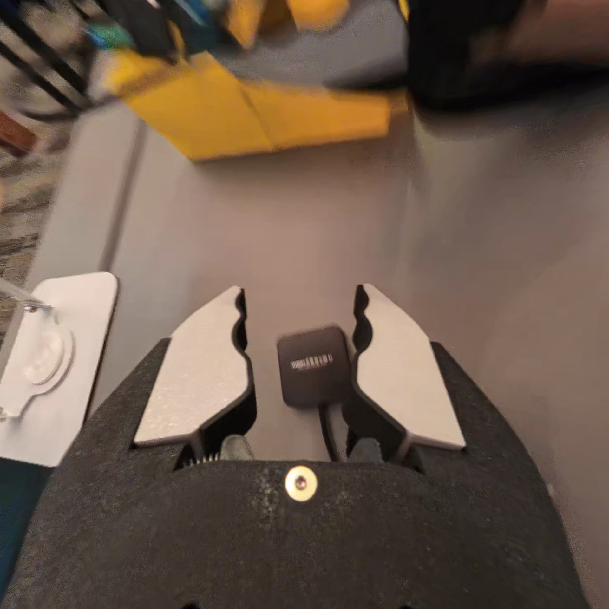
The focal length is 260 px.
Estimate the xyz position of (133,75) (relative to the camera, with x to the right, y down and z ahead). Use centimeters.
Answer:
(-18.9, -25.3, 28.2)

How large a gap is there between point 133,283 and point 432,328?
345mm

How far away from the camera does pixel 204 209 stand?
32.2 cm

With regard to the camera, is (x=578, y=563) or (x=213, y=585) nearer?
(x=213, y=585)

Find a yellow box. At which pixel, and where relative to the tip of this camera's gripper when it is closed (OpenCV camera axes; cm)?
(263, 115), offset (-4.1, -18.9, 12.3)

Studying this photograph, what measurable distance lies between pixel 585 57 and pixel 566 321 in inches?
8.38

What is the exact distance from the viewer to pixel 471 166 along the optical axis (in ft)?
0.77

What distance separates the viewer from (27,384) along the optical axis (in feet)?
1.04

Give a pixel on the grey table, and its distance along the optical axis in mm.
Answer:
[329,230], 261 mm

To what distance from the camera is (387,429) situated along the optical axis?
64 mm

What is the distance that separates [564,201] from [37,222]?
104.54 inches

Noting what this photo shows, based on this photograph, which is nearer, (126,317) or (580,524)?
(580,524)

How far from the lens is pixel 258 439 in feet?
0.73

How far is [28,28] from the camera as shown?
151.4cm

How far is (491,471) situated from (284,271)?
0.750ft

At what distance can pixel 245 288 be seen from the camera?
0.893ft

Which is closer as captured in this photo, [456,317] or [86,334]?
[456,317]

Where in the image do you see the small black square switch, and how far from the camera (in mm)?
[312, 364], 217 mm

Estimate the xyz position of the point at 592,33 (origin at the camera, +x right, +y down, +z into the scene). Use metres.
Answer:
(0.200, -0.189, 0.178)

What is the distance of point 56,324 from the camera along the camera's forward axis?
1.093 ft
